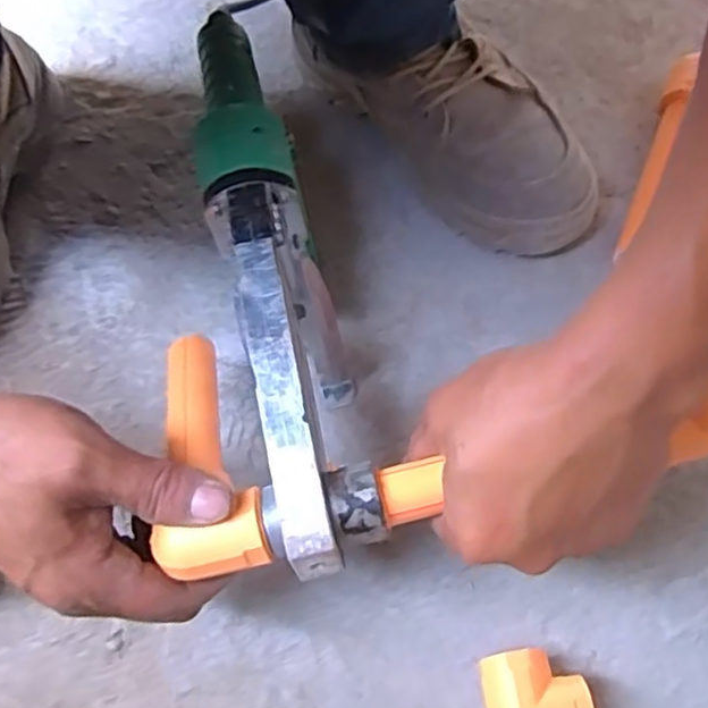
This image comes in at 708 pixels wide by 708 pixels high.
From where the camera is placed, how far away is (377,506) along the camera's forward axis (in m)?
0.32

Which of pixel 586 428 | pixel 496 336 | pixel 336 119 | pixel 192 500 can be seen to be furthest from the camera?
pixel 336 119

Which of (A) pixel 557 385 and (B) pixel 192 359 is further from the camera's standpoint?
(B) pixel 192 359

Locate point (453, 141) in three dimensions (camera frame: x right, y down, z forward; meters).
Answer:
(0.065, -0.136, 0.500)

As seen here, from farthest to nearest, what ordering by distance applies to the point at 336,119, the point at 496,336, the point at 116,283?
the point at 336,119
the point at 116,283
the point at 496,336

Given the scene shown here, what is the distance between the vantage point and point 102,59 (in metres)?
0.66

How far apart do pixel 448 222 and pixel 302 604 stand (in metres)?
0.28

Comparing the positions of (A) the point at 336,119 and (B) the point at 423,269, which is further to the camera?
(A) the point at 336,119

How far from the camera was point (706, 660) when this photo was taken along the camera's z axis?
37.3 centimetres

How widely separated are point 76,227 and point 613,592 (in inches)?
17.28

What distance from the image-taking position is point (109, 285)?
1.782 ft

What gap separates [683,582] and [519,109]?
0.32 metres

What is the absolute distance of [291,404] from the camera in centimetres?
32.8

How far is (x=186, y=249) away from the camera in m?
0.55

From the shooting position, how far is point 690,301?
248mm

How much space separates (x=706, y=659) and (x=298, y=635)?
21.7 centimetres

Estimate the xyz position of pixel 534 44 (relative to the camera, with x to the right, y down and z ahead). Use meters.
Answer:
(0.148, -0.248, 0.627)

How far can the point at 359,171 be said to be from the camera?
0.57 metres

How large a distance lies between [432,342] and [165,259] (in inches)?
7.82

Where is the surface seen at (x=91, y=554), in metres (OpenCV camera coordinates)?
(-0.103, 0.080, 0.305)

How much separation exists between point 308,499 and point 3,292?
33.2cm

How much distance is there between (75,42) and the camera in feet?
2.21

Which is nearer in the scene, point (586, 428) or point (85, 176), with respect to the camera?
point (586, 428)
